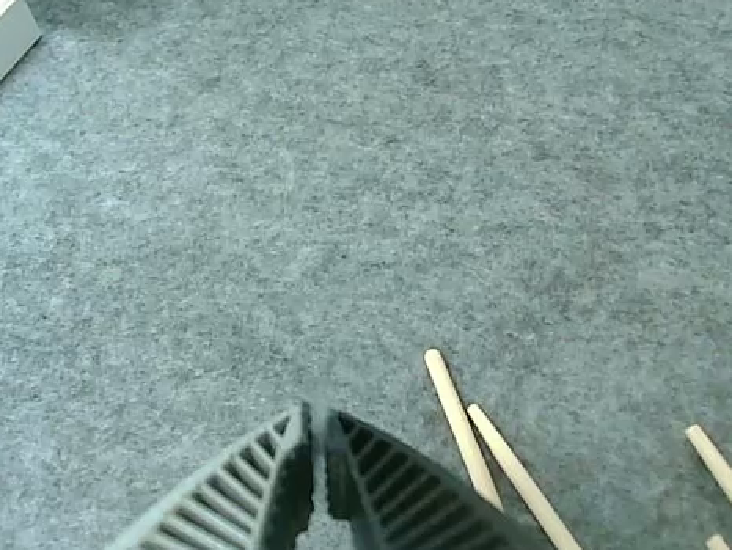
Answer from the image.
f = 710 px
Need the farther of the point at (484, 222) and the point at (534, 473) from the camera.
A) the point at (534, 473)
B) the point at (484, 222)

B)

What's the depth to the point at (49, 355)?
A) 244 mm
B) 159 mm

A)

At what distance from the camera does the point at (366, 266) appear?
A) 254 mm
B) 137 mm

A)

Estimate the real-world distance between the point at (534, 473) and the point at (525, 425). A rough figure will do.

15 mm.

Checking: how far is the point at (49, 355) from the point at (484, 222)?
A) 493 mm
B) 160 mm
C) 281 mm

B)

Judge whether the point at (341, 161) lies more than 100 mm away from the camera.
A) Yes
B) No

A)

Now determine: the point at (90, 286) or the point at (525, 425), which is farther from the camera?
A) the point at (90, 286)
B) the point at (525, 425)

A)

